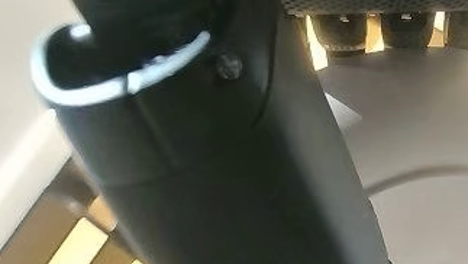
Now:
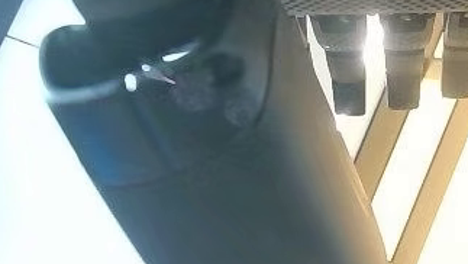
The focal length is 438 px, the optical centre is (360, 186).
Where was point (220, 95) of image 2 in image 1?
on the gripper
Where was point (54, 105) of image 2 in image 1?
on the gripper
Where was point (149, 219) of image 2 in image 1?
on the gripper
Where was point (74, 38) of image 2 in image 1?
on the gripper
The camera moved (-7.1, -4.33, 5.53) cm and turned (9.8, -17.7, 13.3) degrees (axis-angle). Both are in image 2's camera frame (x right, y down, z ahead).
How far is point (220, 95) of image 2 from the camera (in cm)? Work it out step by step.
In image 1: it moves with the camera, so can't triangulate
Depth by eye ≈ 5.1 cm
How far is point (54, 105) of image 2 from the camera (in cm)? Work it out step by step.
In image 1: it moves with the camera, so can't triangulate
Depth by eye ≈ 4.9 cm
